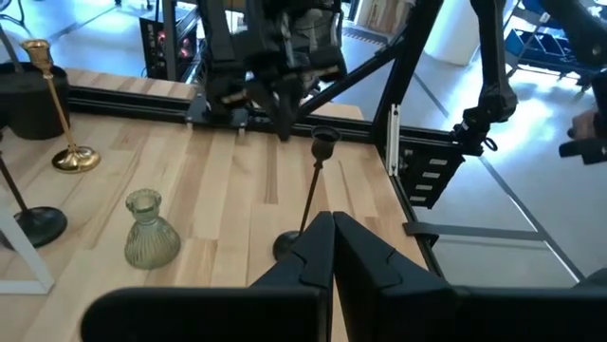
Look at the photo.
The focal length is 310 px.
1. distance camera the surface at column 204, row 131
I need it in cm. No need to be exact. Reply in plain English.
The z-distance from the camera to the surface at column 204, row 131 is 69 cm.
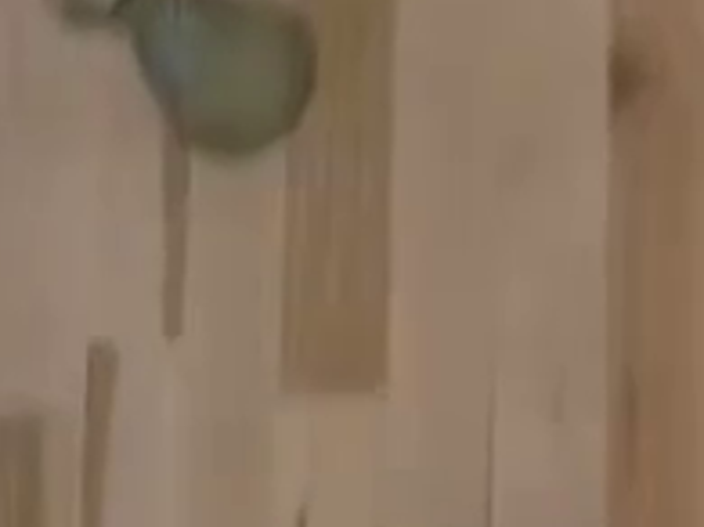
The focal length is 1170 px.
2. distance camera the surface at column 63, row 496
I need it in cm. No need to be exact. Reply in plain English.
The z-distance from the camera to the surface at column 63, row 496 is 51 cm.
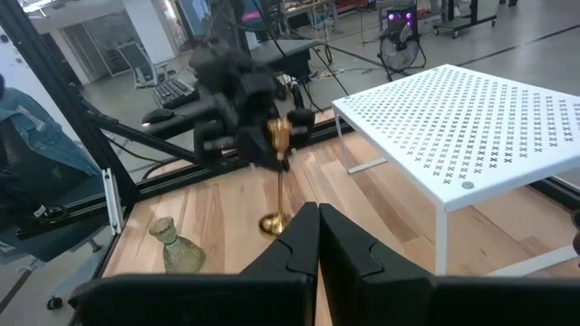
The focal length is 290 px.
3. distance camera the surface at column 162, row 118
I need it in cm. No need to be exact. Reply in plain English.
The z-distance from the camera to the surface at column 162, row 118 is 102 cm.
